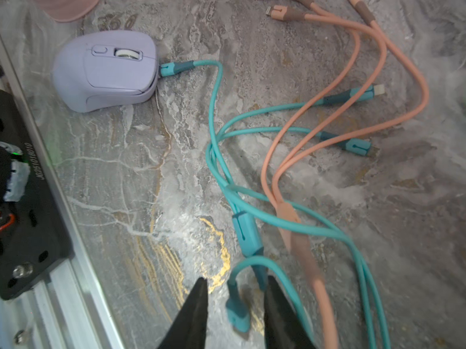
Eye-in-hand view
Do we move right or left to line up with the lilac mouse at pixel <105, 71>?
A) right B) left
B)
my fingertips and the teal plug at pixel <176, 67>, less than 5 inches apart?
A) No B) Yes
A)
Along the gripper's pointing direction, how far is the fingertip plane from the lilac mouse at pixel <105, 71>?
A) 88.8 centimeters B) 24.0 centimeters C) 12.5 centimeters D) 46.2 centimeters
C)
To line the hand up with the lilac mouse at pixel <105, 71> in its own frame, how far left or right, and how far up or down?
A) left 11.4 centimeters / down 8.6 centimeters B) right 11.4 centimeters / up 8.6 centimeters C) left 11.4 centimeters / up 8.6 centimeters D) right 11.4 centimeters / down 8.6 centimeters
C)
